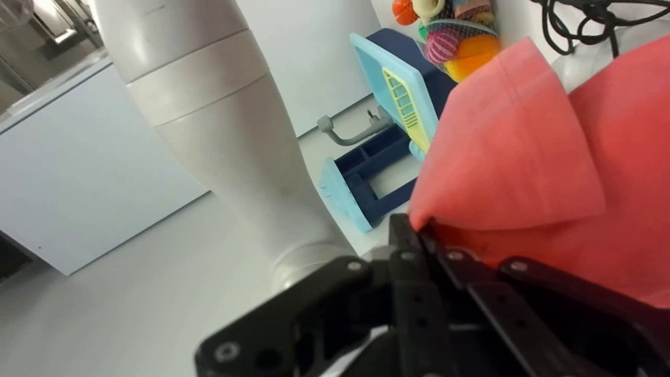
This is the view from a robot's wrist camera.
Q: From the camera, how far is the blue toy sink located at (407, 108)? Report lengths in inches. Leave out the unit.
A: 25.0
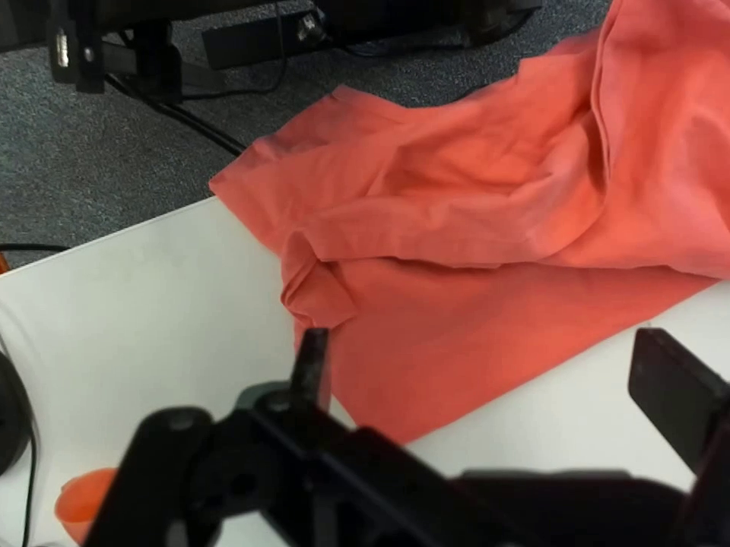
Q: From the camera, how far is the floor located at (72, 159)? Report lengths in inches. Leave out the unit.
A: 50.7
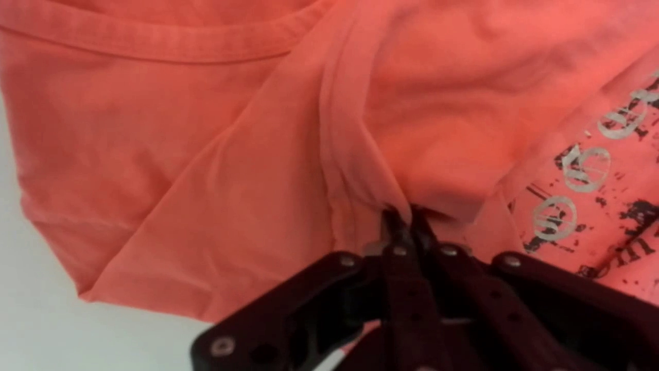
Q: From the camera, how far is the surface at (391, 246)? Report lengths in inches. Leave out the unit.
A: 5.2
